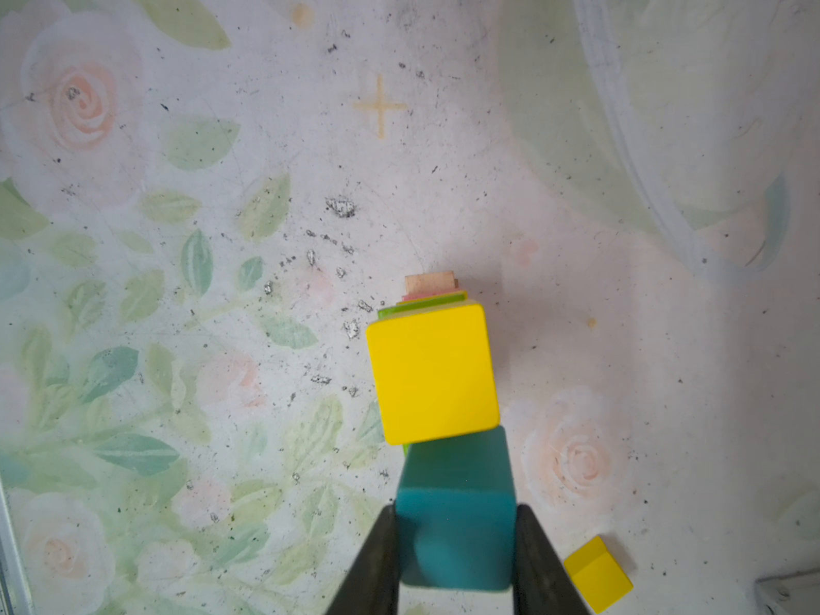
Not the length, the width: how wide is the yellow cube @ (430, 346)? 29mm
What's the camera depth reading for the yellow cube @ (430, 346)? 85mm
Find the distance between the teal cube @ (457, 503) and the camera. 85mm
